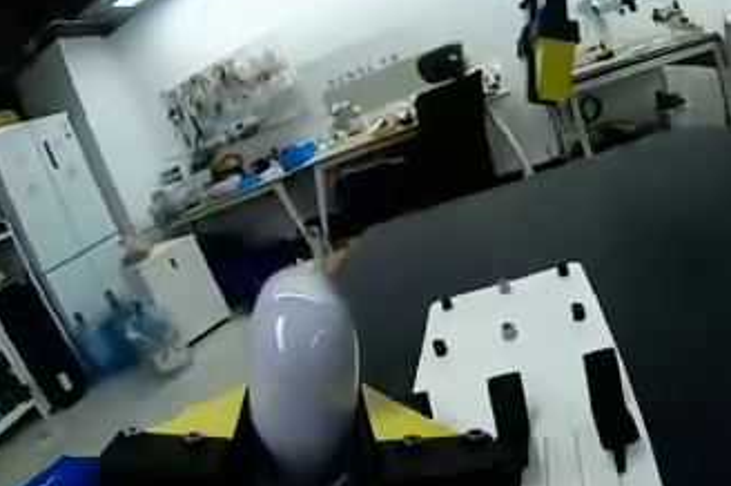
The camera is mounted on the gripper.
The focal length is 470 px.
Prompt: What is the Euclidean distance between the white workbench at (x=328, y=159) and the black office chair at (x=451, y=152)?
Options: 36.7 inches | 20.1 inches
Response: 36.7 inches

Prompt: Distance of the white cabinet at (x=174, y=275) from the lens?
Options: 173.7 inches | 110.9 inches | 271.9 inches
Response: 110.9 inches

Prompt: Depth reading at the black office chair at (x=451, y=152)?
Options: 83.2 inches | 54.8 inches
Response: 83.2 inches

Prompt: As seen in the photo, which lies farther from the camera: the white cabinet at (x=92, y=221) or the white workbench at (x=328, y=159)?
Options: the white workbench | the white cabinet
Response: the white cabinet

